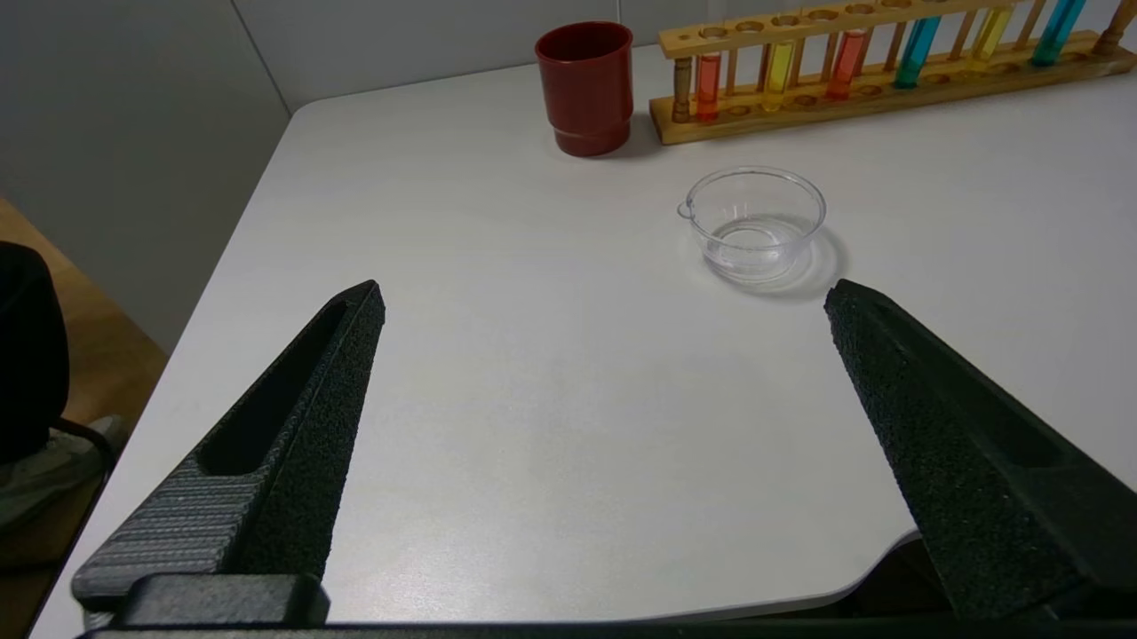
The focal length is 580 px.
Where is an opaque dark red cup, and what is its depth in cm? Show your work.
Position in the image: (598, 116)
Opposite edges: (542, 89), (630, 88)
Span in pixels = sqrt((630 - 542)^2 + (89 - 88)^2) = 88 px
Actual span: about 7.4 cm
Distance from the camera = focal length * actual span / span in pixels = 580 * 7.4 / 88 = 48.8 cm
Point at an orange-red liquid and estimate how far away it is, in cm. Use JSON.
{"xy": [708, 60], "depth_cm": 46.6}
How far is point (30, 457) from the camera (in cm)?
124.6
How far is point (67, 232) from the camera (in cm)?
82.1
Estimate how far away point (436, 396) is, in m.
0.351
